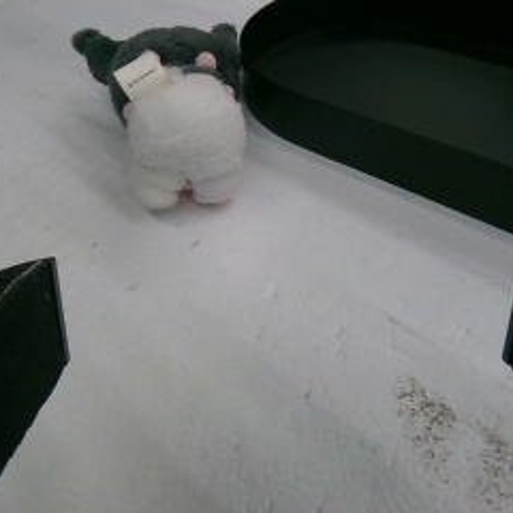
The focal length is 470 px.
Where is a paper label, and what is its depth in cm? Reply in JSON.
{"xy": [142, 78], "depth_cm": 17.8}
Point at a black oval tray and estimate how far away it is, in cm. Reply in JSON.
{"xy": [503, 103], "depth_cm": 25.3}
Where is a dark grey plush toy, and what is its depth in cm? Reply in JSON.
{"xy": [182, 45], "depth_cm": 21.1}
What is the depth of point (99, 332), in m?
0.172
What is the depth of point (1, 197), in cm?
22.9
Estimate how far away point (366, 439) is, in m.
0.140
